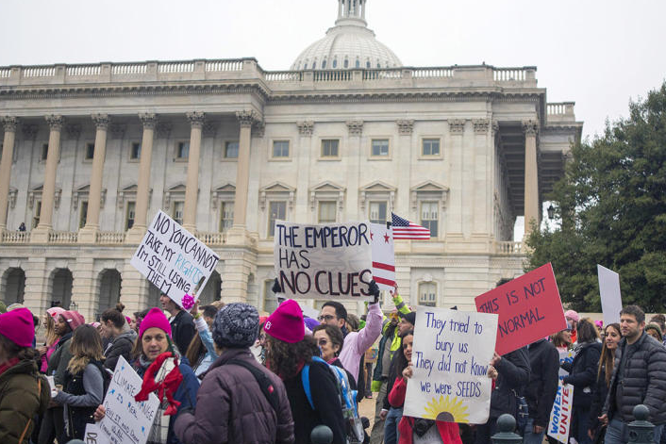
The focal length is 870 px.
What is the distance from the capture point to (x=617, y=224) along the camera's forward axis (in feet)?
127

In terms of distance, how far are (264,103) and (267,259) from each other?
1018 cm

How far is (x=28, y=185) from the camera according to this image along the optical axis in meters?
58.2

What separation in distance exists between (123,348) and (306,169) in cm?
4510

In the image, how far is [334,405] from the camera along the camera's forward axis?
21.3ft

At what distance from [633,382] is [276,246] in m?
4.43

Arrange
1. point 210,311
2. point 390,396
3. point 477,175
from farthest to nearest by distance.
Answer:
point 477,175 > point 210,311 > point 390,396

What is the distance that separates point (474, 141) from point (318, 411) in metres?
47.1

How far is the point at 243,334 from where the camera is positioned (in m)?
5.94

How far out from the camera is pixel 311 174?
54.5m

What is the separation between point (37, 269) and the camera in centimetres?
5478

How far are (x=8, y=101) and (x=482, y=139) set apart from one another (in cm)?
3101

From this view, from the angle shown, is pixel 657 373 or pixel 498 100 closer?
pixel 657 373

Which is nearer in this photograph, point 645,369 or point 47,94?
point 645,369

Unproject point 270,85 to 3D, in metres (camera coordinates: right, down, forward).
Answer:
(-4.07, -8.88, 56.21)

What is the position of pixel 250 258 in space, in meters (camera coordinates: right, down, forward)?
(-4.99, 2.22, 52.69)

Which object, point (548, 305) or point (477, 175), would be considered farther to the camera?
point (477, 175)

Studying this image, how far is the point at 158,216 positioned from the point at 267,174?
41920 millimetres

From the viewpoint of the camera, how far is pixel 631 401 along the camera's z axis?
908 cm

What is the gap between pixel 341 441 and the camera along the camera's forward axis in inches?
257

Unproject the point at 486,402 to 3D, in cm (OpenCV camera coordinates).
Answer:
(143, 169, 814)

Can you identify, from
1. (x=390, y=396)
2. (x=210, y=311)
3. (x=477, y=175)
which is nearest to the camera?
(x=390, y=396)

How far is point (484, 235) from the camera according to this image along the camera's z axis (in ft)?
168
